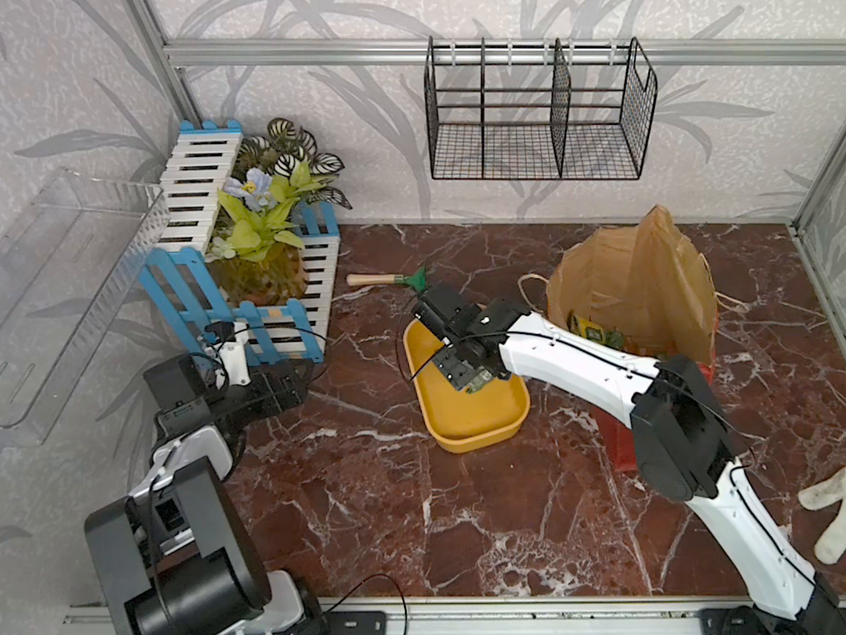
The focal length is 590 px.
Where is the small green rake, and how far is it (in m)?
(419, 281), 1.161 m
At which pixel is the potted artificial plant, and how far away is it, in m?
(262, 255), 0.923 m
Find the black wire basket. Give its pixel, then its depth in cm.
(492, 110), 107.5 cm
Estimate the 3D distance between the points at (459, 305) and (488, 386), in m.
0.270
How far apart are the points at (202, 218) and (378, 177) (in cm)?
39.4
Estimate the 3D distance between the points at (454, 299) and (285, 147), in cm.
43.2
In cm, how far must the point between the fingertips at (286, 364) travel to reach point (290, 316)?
7.5
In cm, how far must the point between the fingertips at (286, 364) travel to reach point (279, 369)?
9.3
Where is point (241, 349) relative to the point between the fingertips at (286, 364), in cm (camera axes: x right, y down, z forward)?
-3.0, -3.5, -9.0
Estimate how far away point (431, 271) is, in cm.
116.1
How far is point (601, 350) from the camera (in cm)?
63.0
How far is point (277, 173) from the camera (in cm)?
92.6
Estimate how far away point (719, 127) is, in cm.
111.3
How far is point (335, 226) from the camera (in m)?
1.185
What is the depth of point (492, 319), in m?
0.706
